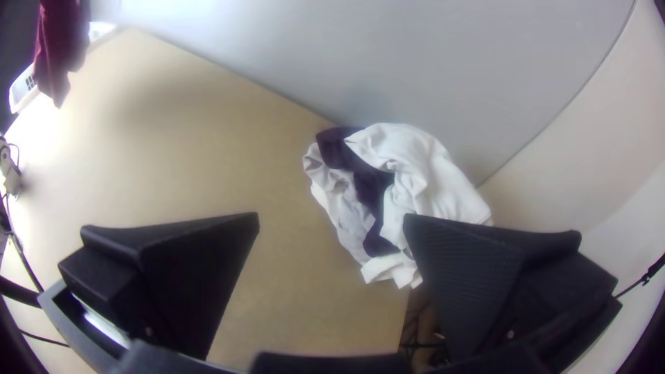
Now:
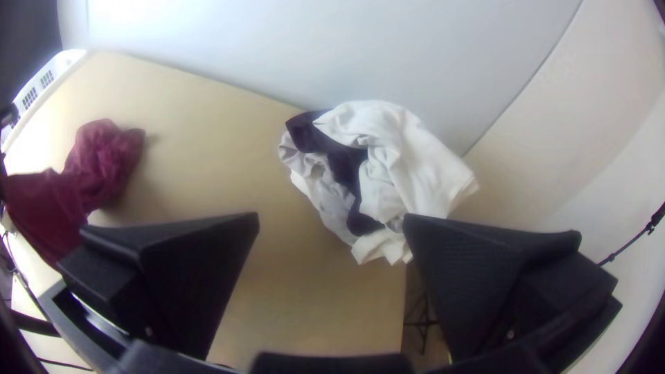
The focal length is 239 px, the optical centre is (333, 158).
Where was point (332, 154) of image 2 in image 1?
[359, 174]
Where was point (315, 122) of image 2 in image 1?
[346, 139]
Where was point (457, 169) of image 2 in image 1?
[476, 204]
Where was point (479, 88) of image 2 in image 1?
[502, 122]
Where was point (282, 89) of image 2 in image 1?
[310, 97]
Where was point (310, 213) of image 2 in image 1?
[327, 228]
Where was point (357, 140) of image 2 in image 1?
[386, 164]
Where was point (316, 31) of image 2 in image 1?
[352, 44]
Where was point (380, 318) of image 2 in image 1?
[379, 337]
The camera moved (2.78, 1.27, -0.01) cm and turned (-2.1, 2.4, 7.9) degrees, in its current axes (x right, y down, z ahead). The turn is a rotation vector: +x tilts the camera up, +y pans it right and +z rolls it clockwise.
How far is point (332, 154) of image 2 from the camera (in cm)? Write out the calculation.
Same point in image 1: (359, 174)
Lens distortion: small
Corrected for the turn = (359, 174) rotated by (2.1, -2.4, -7.9) degrees = (350, 162)
Parallax in x = 350 − 332 = 18 px
Pixels from centre = 350 − 333 = 17 px
Depth = (focal length × move right − pixels from centre × move ahead) ÷ parallax = (239 × 2.78 − 17 × (-0.01)) ÷ 18 = (664.42 − (-0.17)) ÷ 18 = 664.59 ÷ 18 = 36.9 cm
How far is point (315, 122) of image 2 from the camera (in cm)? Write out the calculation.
Same point in image 1: (346, 139)
Lens distortion: small
Corrected for the turn = (346, 139) rotated by (2.1, -2.4, -7.9) degrees = (333, 129)
Parallax in x = 333 − 315 = 18 px
Pixels from centre = 333 − 333 = 0 px
Depth = (focal length × move right − pixels from centre × move ahead) ÷ parallax = (239 × 2.78 − 0 × (-0.01)) ÷ 18 = (664.42 − 0) ÷ 18 = 664.42 ÷ 18 = 36.9 cm
